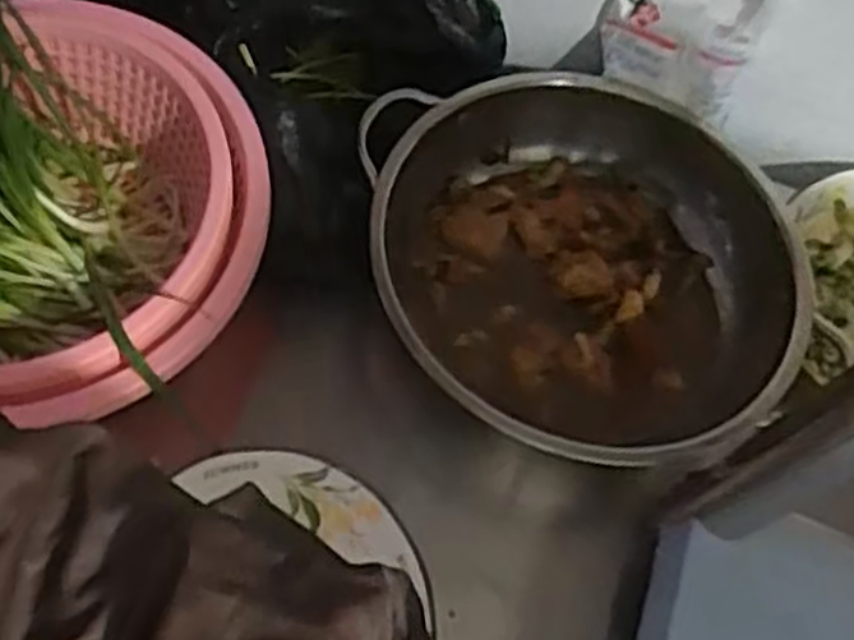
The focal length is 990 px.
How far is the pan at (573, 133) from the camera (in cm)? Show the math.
Opposite edges: (373, 272), (810, 272)
Actual span: about 27.8 cm
Apparent span = 810 - 373 = 437 px
Distance = focal length * actual span / apparent span = 990 * 27.8 / 437 = 63.0 cm
